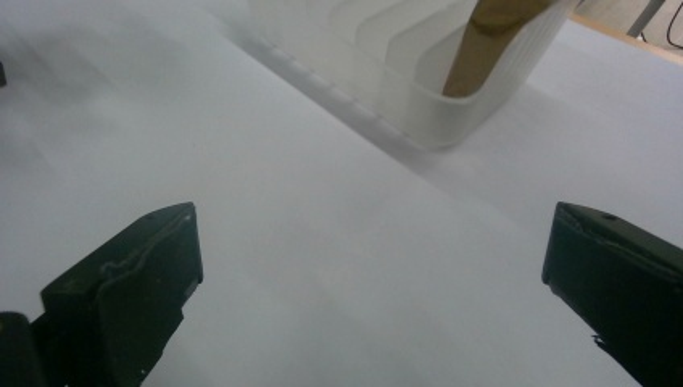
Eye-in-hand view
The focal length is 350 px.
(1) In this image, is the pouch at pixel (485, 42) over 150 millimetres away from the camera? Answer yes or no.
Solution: yes
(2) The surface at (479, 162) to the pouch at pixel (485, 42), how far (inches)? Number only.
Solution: 3
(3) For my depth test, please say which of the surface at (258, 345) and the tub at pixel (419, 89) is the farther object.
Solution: tub at pixel (419, 89)
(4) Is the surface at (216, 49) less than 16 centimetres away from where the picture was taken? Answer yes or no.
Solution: no
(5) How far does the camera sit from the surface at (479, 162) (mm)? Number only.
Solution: 239
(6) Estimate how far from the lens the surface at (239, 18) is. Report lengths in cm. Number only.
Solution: 34
